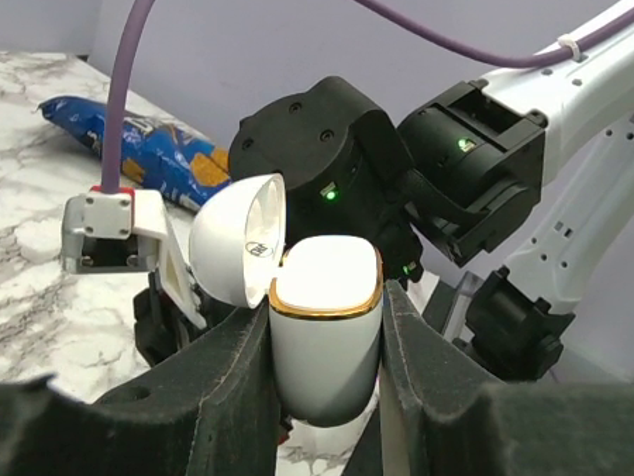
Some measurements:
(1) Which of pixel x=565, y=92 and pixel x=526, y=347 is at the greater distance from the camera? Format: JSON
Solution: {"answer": "pixel x=526, y=347"}
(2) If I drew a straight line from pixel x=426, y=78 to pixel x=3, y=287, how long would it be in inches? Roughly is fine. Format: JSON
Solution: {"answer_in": 23}
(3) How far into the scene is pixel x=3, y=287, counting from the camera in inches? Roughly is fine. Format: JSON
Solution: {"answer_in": 17}
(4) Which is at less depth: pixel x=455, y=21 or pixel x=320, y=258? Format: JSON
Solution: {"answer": "pixel x=320, y=258"}
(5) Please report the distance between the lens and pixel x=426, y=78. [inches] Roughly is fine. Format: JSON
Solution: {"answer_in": 30}
